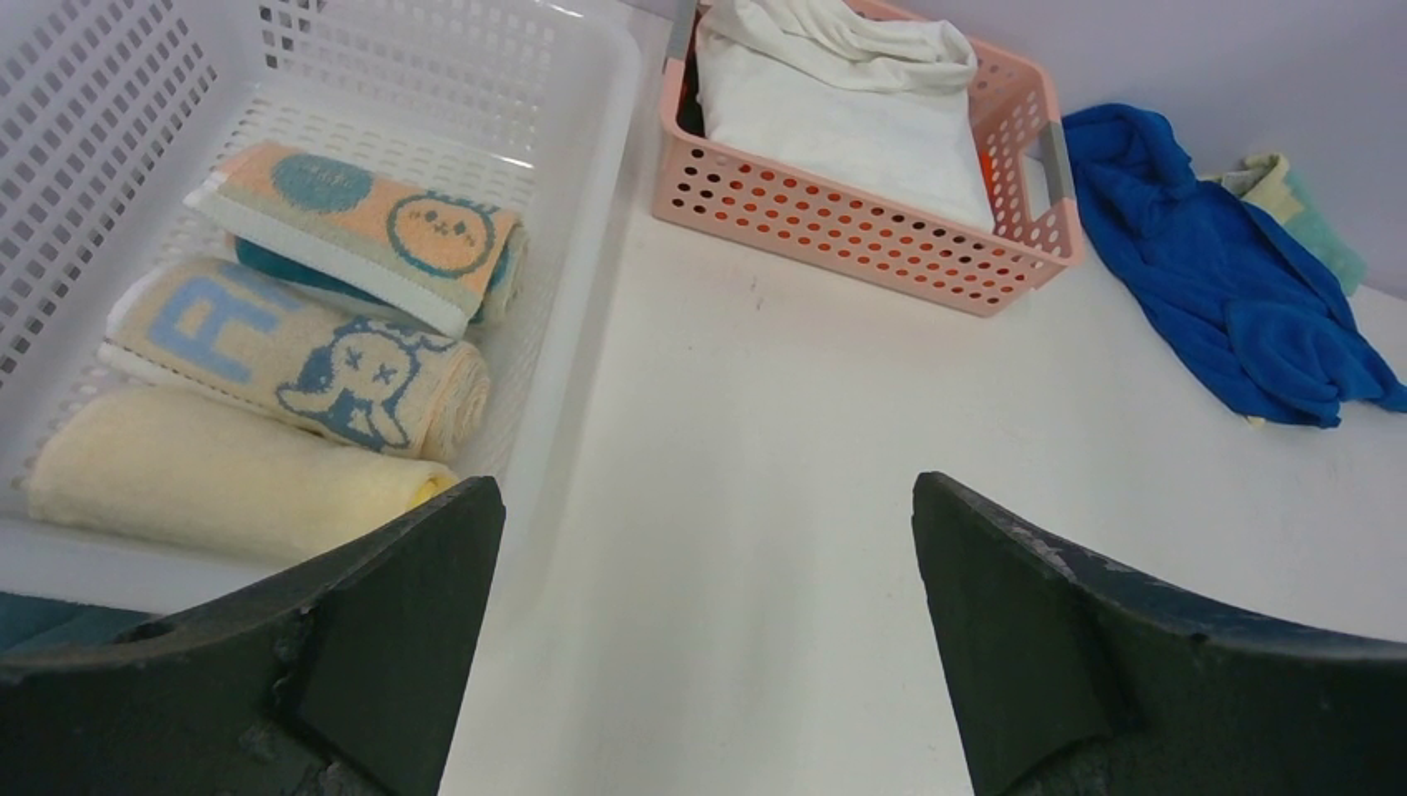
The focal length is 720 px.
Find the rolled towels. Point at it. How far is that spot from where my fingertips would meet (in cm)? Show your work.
Where the fingertips would meet: at (705, 489), depth ~ 14.9 cm
Rolled towels: at (299, 357), depth ~ 30.1 cm
Forward = object depth - fingertip depth = 30.1 - 14.9 = 15.2 cm
Right of the fingertips ~ -17.4 cm
Down from the fingertips ~ -3.7 cm
Straight-line distance = sqrt(forward**2 + right**2 + down**2) = sqrt(15.2**2 + (-17.4)**2 + (-3.7)**2) = 23.4 cm
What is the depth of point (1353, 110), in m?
0.582
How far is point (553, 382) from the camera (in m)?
0.294
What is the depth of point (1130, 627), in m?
0.073
